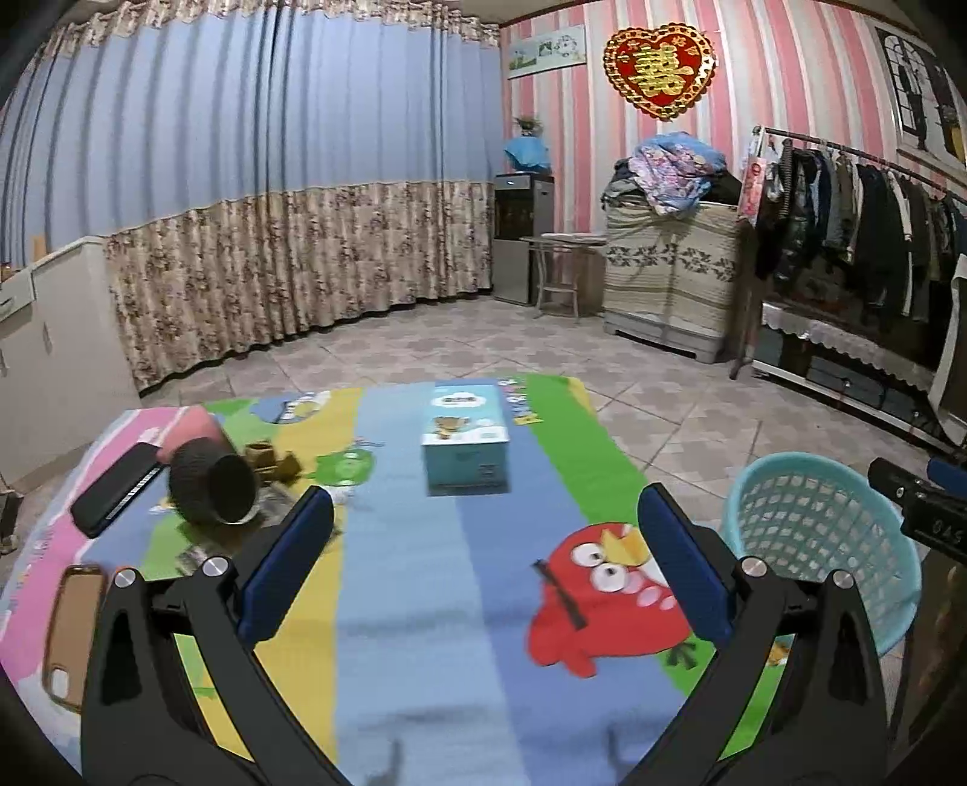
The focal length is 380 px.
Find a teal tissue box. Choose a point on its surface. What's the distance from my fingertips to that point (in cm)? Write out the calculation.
Where the fingertips would meet: at (482, 482), depth ≈ 13.1 cm
Teal tissue box: at (465, 432), depth ≈ 31.3 cm
Forward = object depth - fingertip depth = 31.3 - 13.1 = 18.2 cm
Right of the fingertips ≈ -1.5 cm
Down from the fingertips ≈ 0.5 cm
Straight-line distance = √(forward² + right² + down²) = √(18.2² + (-1.5)² + 0.5²) = 18.3 cm
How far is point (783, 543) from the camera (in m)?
0.311
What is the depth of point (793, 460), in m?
0.287
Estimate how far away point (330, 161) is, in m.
1.928
